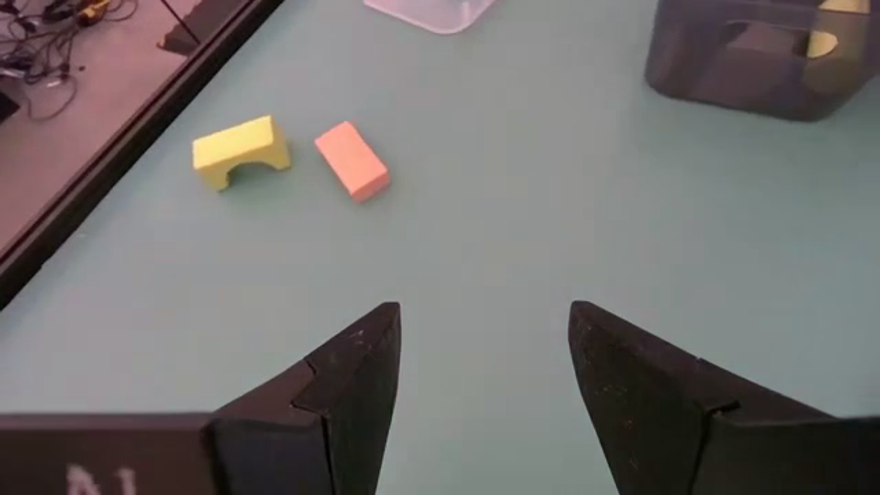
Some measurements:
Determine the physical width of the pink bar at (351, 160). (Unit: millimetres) 32 mm
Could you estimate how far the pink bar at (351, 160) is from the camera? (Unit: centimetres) 31.1 cm
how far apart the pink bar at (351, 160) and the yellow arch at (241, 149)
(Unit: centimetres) 7.9 cm
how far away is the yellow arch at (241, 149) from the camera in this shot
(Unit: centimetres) 31.3 cm
